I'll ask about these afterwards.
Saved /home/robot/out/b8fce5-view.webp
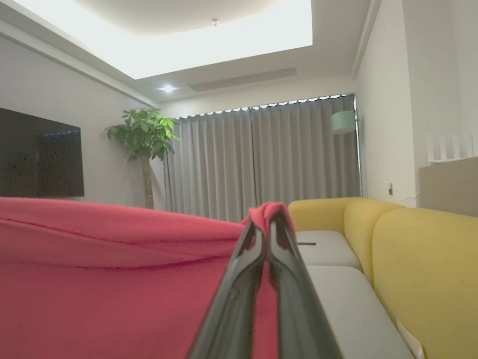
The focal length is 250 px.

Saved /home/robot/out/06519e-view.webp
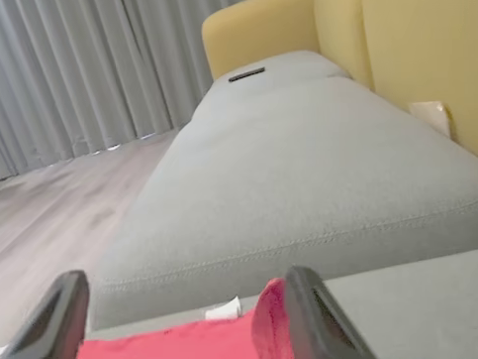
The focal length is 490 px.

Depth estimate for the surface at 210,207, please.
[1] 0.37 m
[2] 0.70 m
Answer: [2]
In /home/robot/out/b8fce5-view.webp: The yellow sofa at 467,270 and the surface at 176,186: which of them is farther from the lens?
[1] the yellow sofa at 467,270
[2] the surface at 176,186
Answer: [2]
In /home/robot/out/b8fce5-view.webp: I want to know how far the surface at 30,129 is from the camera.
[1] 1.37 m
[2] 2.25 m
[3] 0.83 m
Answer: [2]
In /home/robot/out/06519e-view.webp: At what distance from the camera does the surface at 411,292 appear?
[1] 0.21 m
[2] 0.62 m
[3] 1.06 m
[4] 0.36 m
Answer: [4]
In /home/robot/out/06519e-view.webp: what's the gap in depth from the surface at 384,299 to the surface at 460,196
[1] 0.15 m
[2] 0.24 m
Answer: [2]
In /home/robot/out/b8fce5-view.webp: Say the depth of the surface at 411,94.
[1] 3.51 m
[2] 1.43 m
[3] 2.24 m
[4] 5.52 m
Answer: [2]
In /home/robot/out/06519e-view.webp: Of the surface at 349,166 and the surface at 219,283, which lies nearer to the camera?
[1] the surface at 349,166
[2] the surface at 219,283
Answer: [2]
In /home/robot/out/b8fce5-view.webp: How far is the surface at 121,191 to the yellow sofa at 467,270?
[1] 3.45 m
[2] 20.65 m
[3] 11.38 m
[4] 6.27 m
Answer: [1]
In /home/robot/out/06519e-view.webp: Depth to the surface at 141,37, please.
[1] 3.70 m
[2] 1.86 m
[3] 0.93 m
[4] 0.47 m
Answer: [1]
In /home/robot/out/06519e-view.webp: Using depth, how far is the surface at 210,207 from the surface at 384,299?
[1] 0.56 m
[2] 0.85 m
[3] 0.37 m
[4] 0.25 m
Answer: [3]
